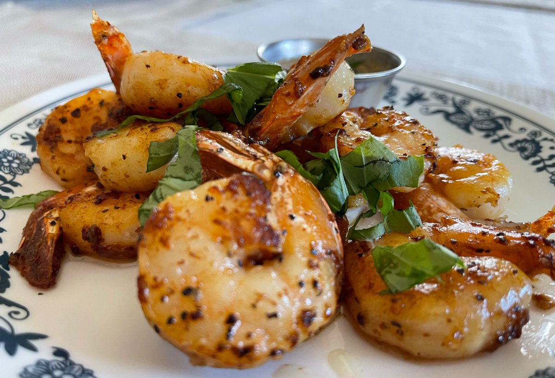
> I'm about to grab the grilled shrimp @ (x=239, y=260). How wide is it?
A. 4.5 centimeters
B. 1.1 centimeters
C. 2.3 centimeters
A.
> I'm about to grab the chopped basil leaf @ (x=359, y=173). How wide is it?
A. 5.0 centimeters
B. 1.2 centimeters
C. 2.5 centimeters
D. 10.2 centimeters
C.
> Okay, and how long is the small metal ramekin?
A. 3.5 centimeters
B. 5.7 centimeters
B.
